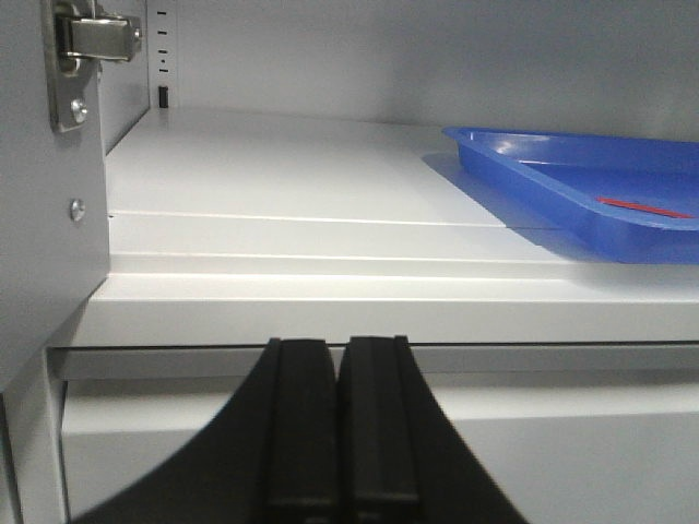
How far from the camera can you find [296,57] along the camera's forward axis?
0.632 meters

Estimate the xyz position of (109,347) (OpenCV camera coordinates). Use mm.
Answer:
(-99, 48, 238)

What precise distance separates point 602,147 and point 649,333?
291 mm

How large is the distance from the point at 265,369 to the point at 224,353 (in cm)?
15.4

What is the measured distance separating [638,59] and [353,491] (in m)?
0.789

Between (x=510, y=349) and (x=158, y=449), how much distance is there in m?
0.175

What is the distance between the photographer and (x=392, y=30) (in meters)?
0.638

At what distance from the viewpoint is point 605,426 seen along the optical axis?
0.955ft

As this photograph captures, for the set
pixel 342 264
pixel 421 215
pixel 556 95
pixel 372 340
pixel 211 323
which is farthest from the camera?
pixel 556 95

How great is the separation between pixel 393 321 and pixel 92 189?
0.464ft

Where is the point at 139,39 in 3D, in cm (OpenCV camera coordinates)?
(-7.9, -7.9, 21.7)

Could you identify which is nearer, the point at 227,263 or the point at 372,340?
the point at 372,340

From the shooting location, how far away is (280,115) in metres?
0.657

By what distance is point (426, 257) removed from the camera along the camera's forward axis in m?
0.280

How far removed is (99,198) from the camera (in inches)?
8.95

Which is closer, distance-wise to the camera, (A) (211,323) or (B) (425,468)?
(B) (425,468)

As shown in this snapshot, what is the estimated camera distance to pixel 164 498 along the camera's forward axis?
6.8 centimetres

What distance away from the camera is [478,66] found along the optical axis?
67.2 centimetres

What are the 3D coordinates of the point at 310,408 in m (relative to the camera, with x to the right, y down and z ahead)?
(-0.004, 0.028, 0.088)

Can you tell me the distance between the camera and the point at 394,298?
246 mm

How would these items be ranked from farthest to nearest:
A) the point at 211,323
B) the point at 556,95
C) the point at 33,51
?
the point at 556,95
the point at 211,323
the point at 33,51

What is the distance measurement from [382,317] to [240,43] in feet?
1.536

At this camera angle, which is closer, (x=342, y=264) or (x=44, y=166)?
(x=44, y=166)
